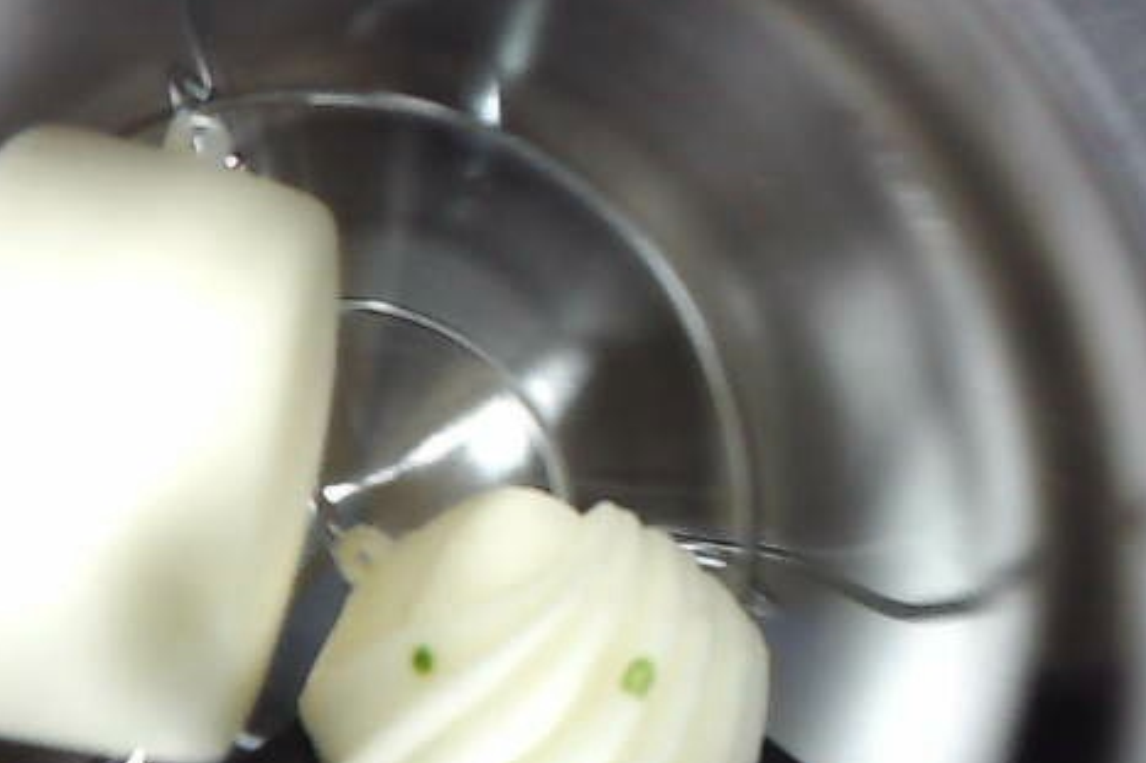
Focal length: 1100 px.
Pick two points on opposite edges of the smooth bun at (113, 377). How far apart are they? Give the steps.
Actual size ~ 5.9 cm
Endpoints: (40, 745), (159, 151)
Size in pixels = sqrt((159 - 40)**2 + (745 - 151)**2) = 606 px
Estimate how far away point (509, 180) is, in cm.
19.2
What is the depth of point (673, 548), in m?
0.113
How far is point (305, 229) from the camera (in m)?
0.108
